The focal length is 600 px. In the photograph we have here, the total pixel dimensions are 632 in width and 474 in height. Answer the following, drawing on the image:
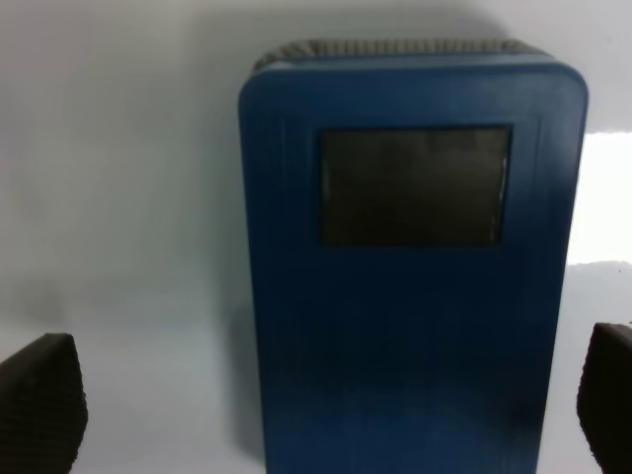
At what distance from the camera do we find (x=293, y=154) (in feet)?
0.34

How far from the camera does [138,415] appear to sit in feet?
0.54

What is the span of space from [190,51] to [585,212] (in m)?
0.10

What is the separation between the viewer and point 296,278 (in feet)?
0.36

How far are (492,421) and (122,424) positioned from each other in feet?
0.32

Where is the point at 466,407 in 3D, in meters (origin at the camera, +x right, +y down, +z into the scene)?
(0.029, 0.033, 0.119)

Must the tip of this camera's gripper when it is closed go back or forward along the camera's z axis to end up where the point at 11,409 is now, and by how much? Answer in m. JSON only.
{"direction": "back", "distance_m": 0.028}

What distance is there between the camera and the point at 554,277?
0.11 meters

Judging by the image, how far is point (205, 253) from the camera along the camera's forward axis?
147 mm

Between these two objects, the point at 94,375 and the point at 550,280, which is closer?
the point at 550,280

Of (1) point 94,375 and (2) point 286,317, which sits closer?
(2) point 286,317

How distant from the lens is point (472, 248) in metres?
0.11

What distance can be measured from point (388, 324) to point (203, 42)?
72 mm

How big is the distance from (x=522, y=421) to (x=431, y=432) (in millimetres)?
18

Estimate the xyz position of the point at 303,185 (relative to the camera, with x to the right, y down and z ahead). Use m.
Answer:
(-0.003, -0.009, 0.105)

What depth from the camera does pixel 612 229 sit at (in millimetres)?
146

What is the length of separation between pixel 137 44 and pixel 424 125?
0.07 m

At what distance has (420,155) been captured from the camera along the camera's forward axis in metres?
0.10

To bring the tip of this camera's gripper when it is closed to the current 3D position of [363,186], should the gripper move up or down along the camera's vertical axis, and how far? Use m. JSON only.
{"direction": "up", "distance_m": 0.039}

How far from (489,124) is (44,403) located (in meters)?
0.09

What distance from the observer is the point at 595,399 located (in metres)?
0.12

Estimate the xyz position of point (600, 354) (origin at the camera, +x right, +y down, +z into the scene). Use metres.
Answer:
(0.053, 0.022, 0.115)

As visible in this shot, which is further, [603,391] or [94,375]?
[94,375]

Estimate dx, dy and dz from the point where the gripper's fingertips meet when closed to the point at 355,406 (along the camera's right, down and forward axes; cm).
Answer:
(0.5, 0.4, 0.0)

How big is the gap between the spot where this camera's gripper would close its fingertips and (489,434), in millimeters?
33
